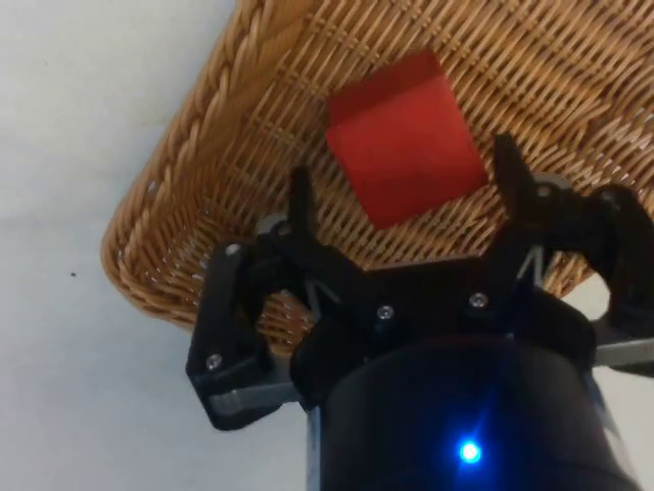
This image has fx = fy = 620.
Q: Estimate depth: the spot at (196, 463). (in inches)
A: 18.4
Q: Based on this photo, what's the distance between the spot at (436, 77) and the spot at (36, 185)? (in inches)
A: 8.8
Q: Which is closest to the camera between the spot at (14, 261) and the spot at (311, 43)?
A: spot at (311, 43)
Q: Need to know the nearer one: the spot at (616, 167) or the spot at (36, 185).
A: spot at (616, 167)
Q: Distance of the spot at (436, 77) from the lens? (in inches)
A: 8.2
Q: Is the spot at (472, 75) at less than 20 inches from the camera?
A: Yep
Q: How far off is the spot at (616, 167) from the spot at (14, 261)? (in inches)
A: 12.4
